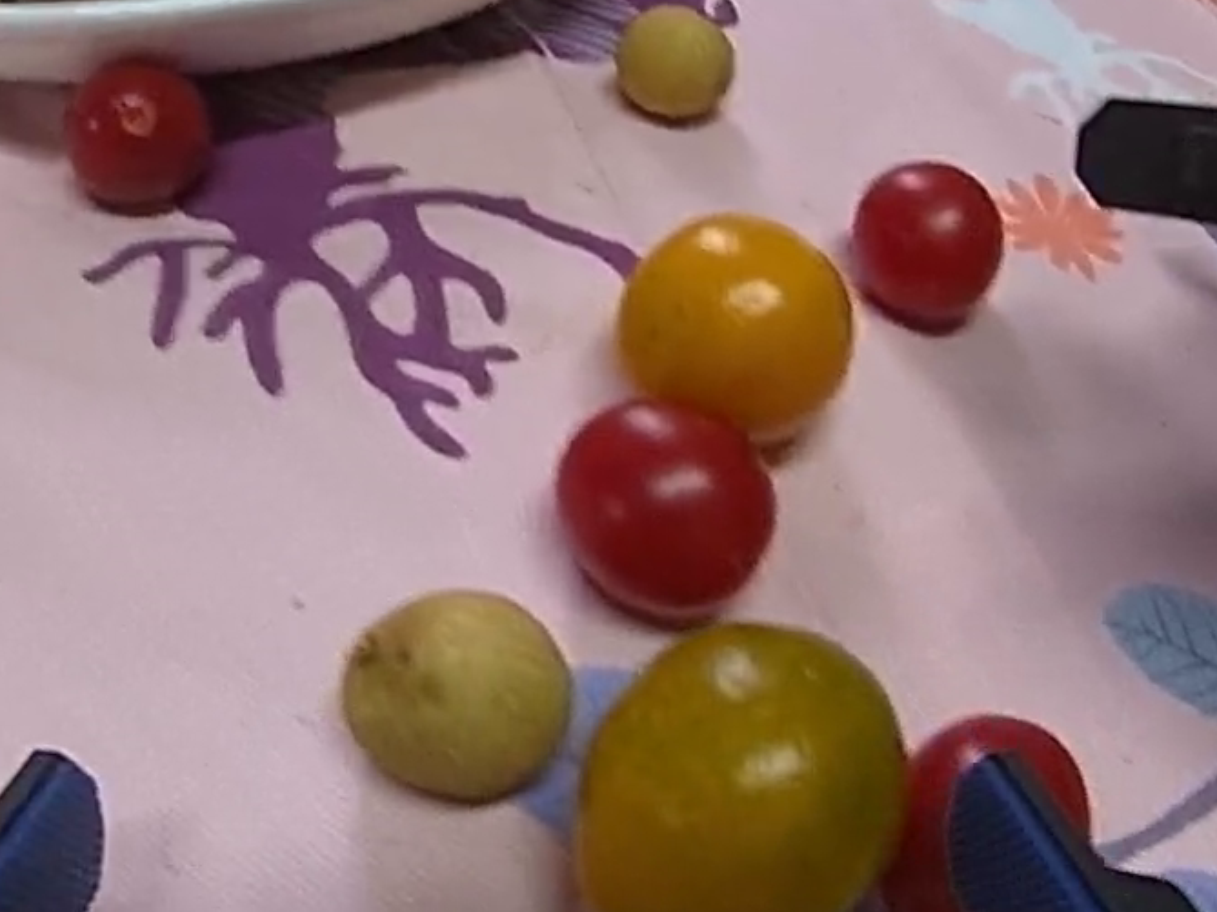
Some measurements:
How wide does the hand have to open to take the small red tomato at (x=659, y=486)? 3.1 cm
